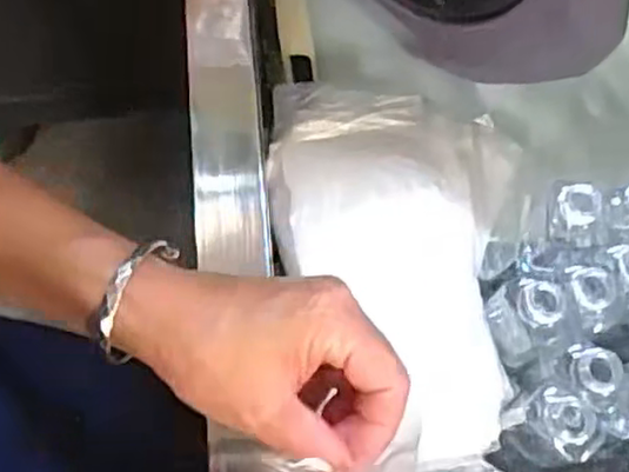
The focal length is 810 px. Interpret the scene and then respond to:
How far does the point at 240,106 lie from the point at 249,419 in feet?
2.099

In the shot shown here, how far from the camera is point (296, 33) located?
1.728ft

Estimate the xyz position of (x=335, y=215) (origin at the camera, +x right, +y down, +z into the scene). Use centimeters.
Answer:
(1.1, -1.0, 40.9)

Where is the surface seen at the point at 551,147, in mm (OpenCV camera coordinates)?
(133, -50, 454)

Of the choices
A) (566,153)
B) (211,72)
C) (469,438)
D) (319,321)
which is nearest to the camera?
(319,321)

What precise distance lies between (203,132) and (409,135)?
1.808 feet

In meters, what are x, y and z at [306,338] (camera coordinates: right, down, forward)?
(-0.003, 0.039, 0.306)

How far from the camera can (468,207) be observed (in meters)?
0.422

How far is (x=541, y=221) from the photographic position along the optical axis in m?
0.422

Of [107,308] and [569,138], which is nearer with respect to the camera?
[107,308]

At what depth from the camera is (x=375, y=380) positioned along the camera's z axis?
0.313 m

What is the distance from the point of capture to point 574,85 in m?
0.471

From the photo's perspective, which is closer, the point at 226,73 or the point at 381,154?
the point at 381,154

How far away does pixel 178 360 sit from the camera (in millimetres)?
311

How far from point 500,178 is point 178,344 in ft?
0.740

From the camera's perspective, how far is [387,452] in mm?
318

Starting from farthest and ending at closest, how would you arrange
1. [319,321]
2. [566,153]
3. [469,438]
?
[566,153], [469,438], [319,321]

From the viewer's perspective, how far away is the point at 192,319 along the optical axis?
308 millimetres

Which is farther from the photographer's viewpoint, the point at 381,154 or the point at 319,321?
the point at 381,154

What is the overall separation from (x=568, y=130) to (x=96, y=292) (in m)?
0.286

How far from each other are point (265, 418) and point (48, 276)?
0.102 meters

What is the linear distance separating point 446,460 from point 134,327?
0.181 m

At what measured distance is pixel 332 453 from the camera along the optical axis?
31.5 centimetres
